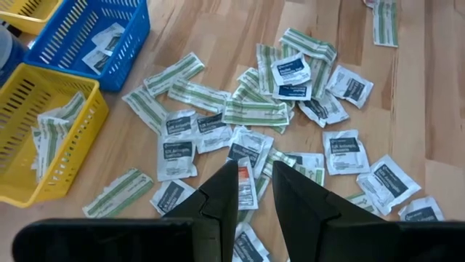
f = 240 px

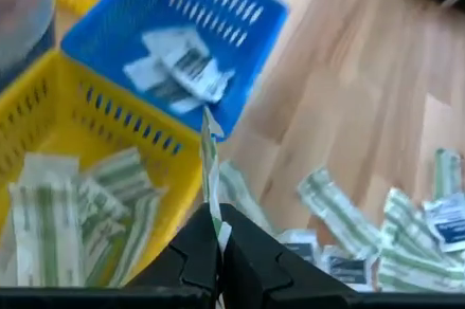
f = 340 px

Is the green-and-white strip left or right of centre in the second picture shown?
Right

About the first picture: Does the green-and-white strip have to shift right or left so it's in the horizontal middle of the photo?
Right

